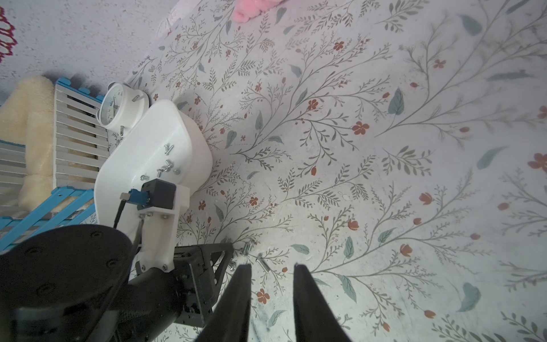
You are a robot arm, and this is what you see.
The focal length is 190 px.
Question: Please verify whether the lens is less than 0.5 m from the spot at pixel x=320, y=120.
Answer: Yes.

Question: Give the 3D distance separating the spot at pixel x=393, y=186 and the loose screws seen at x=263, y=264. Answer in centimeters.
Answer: 19.2 cm.

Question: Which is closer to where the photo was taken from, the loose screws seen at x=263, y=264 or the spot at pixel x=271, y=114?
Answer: The loose screws seen at x=263, y=264.

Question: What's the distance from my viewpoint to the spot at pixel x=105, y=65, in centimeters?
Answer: 52.1 cm.

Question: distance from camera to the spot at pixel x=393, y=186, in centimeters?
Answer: 22.5 cm.

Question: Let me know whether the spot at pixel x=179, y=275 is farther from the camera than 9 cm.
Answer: Yes.

